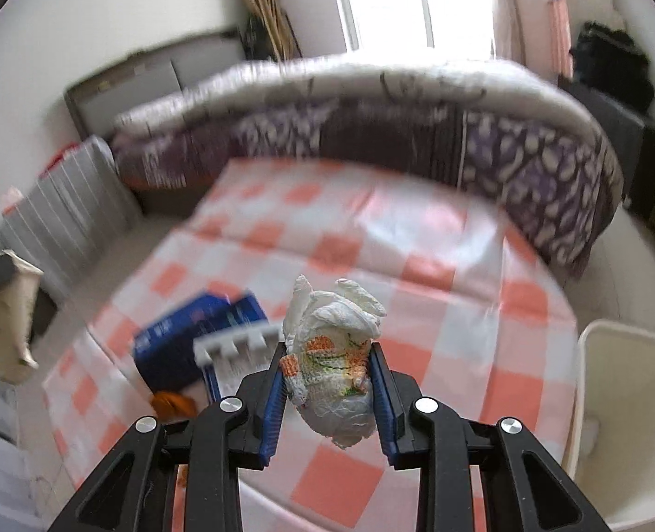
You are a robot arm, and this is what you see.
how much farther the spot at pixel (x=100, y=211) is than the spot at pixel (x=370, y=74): 0.510 m
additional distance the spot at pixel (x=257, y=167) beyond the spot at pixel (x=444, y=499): 0.544 m
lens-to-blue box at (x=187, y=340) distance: 0.249 m
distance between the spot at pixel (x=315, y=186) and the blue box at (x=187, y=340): 0.322 m
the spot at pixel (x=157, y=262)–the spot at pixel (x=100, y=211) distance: 1.004 m
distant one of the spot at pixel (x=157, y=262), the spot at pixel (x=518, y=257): the spot at pixel (x=157, y=262)
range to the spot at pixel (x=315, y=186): 0.468 m
